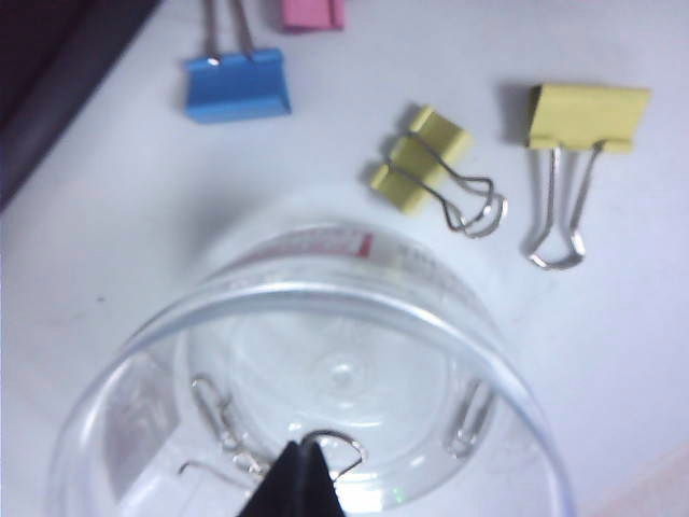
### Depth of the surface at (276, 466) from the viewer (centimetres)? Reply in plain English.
That's 8.6 cm.

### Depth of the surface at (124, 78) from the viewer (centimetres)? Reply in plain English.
That's 13.0 cm.

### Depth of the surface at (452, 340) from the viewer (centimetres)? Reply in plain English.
That's 12.9 cm.

